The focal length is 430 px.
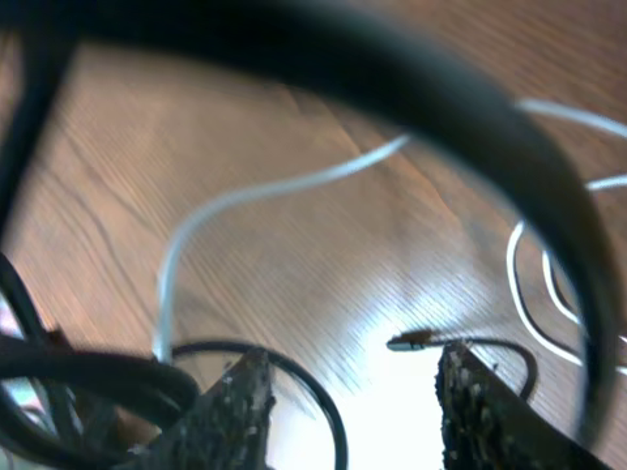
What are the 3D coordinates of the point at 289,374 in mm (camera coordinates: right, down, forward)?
(-19, 111, 342)

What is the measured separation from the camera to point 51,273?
0.55 meters

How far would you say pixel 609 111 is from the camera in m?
0.22

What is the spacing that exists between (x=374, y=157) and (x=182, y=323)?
0.25 m

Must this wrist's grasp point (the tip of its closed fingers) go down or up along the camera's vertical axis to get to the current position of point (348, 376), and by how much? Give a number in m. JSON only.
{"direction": "down", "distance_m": 0.070}

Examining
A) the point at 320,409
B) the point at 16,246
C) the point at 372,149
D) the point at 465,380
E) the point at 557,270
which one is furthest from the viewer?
the point at 16,246

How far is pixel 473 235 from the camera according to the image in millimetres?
263

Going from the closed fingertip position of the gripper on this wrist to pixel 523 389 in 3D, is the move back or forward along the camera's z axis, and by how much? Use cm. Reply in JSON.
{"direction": "forward", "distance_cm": 15.0}

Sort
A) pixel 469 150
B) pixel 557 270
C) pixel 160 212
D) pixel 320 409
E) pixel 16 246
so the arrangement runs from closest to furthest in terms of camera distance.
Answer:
pixel 557 270 → pixel 469 150 → pixel 320 409 → pixel 160 212 → pixel 16 246

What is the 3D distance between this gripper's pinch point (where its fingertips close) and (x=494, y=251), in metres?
0.20

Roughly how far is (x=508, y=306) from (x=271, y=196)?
201mm

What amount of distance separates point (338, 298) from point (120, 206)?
28.6 cm

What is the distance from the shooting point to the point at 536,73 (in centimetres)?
24.4

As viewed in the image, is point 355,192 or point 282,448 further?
point 282,448

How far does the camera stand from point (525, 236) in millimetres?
246

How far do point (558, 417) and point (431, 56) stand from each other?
0.24 meters

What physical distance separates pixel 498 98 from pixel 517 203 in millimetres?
67

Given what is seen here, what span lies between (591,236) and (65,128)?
0.57 m

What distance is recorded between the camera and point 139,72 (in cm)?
46.0

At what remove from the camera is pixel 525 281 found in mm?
246

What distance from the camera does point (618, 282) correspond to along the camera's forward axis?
0.719 ft

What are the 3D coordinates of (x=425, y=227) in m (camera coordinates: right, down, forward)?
(0.076, -0.005, 0.282)

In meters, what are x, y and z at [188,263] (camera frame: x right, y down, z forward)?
(-0.117, 0.027, 0.411)

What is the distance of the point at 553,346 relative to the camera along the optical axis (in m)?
0.24

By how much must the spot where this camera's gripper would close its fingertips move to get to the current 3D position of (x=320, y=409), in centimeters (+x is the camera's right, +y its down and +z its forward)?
(0.0, 9.9, 23.1)

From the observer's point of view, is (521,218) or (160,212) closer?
(521,218)
